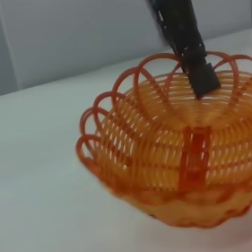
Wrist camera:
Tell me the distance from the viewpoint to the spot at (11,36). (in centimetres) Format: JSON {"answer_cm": 80.8}
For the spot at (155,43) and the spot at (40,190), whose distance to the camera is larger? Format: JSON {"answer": "spot at (155,43)"}
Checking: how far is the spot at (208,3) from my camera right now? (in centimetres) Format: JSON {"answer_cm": 89.4}
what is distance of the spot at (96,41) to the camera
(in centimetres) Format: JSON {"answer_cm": 85.1}
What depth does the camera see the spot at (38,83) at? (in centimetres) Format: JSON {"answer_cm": 84.2}
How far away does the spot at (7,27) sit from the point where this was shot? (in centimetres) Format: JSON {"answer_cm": 80.3}
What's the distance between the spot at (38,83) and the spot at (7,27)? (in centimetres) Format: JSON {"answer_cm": 9.8}
